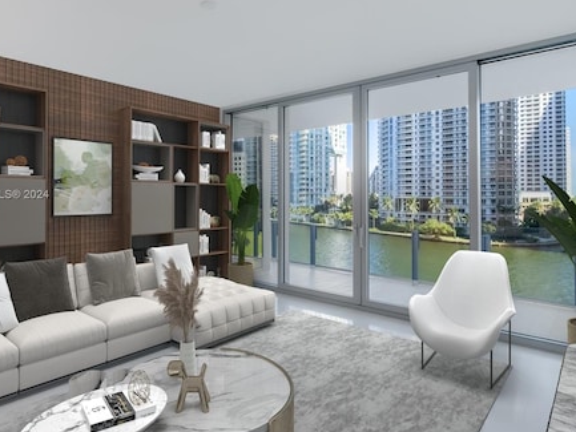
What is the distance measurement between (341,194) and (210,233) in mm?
2151

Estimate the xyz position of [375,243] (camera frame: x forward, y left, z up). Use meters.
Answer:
(5.07, -1.12, -0.35)

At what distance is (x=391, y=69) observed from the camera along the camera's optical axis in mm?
4544

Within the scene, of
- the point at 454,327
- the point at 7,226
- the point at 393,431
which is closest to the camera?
the point at 393,431

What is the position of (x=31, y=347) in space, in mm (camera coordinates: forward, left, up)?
(2943, 1787, -914)

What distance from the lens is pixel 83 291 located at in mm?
3826

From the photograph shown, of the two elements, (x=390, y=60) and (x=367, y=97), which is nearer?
(x=390, y=60)

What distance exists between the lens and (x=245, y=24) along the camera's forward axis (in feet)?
11.1

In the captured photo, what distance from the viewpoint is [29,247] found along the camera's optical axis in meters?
4.33

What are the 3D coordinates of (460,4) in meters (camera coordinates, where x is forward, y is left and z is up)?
(2.94, -1.33, 1.62)

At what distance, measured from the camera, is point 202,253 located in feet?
19.1

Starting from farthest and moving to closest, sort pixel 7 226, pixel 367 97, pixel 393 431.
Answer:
pixel 367 97
pixel 7 226
pixel 393 431

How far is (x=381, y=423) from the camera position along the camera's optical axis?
2552mm

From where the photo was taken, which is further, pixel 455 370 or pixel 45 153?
pixel 45 153

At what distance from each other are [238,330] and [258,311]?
31 centimetres

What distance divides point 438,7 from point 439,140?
5.68 feet

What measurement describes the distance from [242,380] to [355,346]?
5.57 ft

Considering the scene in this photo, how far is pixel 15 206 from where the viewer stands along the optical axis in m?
3.94

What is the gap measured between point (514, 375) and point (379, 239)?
2.17 m

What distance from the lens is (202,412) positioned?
210 centimetres

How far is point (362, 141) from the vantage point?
5.05 metres

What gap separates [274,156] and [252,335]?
289cm

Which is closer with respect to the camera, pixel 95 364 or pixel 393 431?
pixel 393 431
